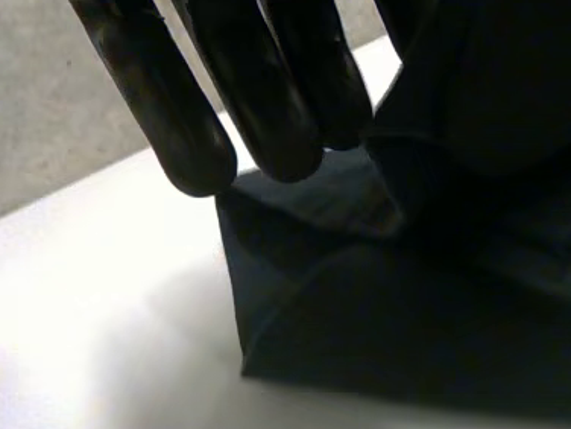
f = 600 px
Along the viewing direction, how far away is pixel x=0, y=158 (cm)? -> 48.4 centimetres
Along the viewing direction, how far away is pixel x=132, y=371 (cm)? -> 18.5 centimetres
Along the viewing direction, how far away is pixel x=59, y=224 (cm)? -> 38.6 centimetres
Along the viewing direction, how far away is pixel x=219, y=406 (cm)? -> 15.4 centimetres
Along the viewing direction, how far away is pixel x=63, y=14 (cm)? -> 48.1 centimetres
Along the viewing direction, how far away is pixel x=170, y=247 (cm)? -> 26.6 centimetres
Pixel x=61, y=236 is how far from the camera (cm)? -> 35.8 centimetres
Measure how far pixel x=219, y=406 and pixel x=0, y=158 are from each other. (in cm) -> 39.7 centimetres
